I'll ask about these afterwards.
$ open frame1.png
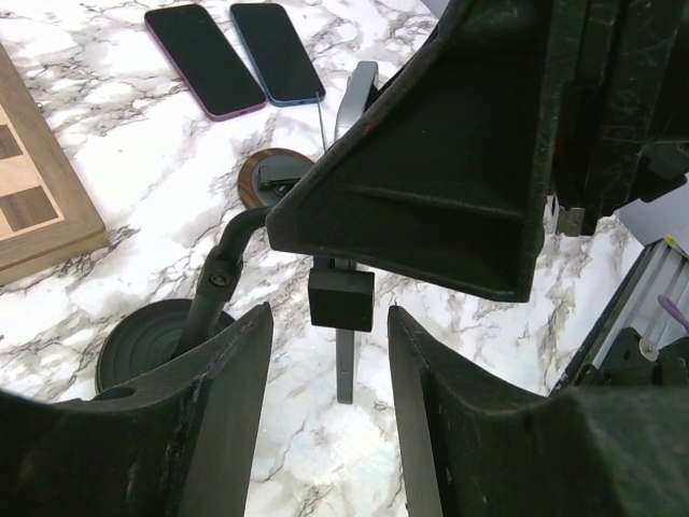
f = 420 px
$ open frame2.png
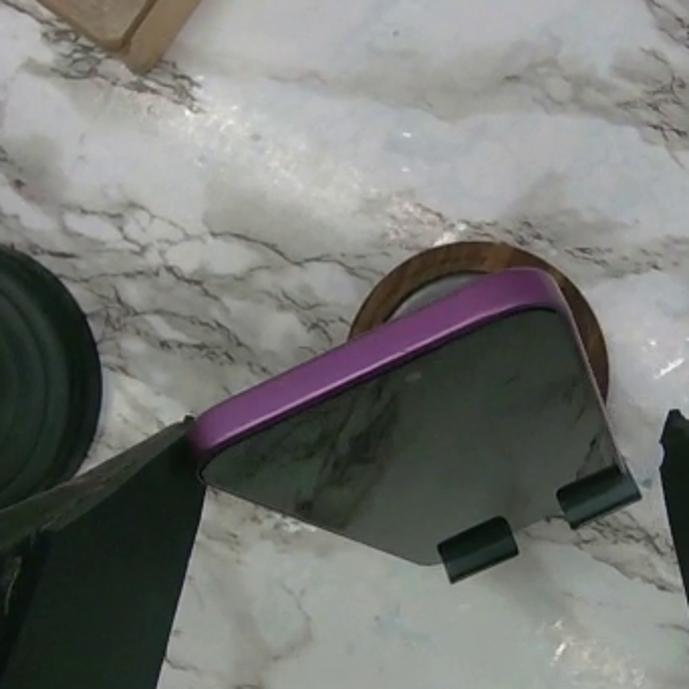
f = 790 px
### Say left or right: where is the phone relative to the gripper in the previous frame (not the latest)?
Left.

